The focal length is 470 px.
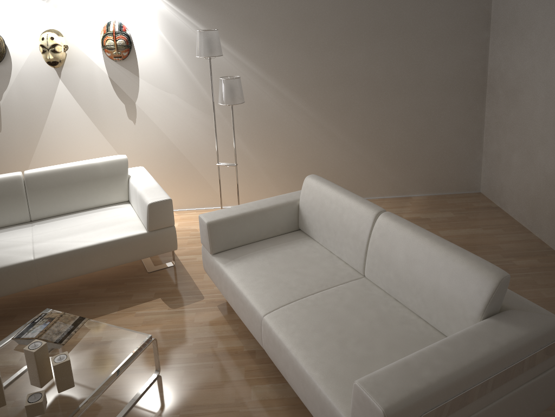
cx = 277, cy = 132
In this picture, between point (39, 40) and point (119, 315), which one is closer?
point (119, 315)

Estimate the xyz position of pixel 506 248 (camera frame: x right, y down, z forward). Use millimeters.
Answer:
(1693, 860, 3509)

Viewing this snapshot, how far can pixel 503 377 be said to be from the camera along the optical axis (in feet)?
5.53

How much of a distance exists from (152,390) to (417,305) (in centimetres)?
135

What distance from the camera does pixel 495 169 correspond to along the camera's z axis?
4.28 meters

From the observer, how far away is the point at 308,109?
4.31 meters

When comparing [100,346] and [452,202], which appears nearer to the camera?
[100,346]

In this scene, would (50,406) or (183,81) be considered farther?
(183,81)

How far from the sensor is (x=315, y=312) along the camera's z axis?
222cm

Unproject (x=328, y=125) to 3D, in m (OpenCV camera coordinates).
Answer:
(0.47, -0.07, 4.36)

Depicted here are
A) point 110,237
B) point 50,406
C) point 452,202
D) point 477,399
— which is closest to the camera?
point 477,399

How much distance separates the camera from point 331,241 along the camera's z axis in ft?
9.02

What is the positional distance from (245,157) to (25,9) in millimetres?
2251

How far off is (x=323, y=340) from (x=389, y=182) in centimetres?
267

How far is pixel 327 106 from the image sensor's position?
4314 mm

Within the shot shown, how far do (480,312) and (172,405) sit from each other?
57.6 inches

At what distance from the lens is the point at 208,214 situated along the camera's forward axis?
9.61ft

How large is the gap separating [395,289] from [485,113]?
2687 millimetres

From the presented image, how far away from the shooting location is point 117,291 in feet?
10.5

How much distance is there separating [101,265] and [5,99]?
2002 millimetres

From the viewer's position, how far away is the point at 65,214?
3511 millimetres

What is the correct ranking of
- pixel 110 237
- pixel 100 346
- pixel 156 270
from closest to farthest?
1. pixel 100 346
2. pixel 110 237
3. pixel 156 270

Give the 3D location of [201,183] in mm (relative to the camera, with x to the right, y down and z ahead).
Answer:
(-706, 474, 4431)
